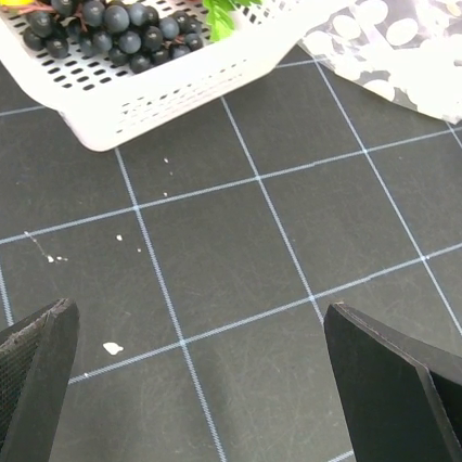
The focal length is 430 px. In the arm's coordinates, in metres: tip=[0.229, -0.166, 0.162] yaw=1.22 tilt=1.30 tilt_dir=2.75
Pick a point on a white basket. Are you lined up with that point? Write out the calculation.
White basket: pixel (110, 105)
Spot straight below the gripper: (167, 378)
Offset right in the picture ≈ -0.045 m
Offset up in the picture ≈ 0.128 m
Picture right, in the arm's axes = (cos(yaw), sin(yaw)) = (cos(1.22), sin(1.22)) = (0.344, 0.939)
Picture up, in the arm's axes = (-sin(yaw), cos(yaw)) = (-0.939, 0.344)
Move = offset right × picture right + offset up × picture up = -0.045 × (0.344, 0.939) + 0.128 × (-0.939, 0.344) = (-0.136, 0.002) m
Goal = tip + move = (0.229, -0.166) + (-0.136, 0.002) = (0.093, -0.164) m
Distance to move = √((-0.136)² + 0.002²) = 0.136 m
Lined up (within 0.02 m)? 0.136 ≥ 0.02, so no
